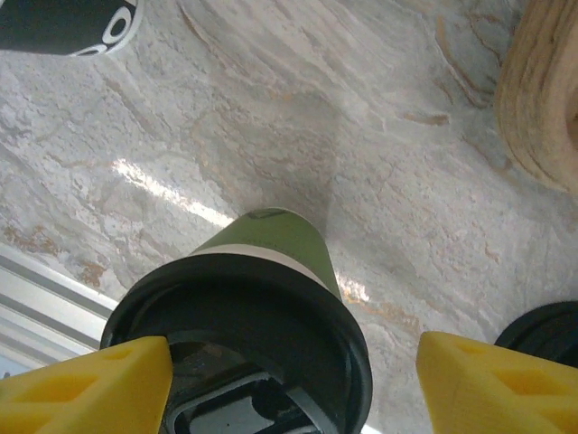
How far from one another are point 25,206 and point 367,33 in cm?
23.4

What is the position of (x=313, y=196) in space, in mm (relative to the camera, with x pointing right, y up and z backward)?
(14, 12, -209)

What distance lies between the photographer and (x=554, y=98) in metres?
0.12

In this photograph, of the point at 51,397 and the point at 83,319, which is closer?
the point at 51,397

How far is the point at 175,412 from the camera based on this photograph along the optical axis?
0.10m

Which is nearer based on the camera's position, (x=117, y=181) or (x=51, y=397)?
(x=51, y=397)

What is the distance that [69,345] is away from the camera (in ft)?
0.84

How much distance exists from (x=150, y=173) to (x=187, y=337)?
5.90 inches

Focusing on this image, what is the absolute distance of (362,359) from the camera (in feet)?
0.33

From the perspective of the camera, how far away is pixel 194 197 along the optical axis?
0.707 feet

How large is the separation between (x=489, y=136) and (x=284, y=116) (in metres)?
0.11

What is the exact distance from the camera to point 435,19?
0.18m

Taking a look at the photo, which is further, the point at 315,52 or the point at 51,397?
the point at 315,52

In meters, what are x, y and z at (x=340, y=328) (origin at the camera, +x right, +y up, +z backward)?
(0.014, -0.031, -0.098)

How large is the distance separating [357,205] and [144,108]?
0.14 meters

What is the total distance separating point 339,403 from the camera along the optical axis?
0.09m

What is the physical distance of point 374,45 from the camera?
183mm

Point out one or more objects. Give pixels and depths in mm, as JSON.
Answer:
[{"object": "black lid", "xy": [245, 335], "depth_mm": 87}]
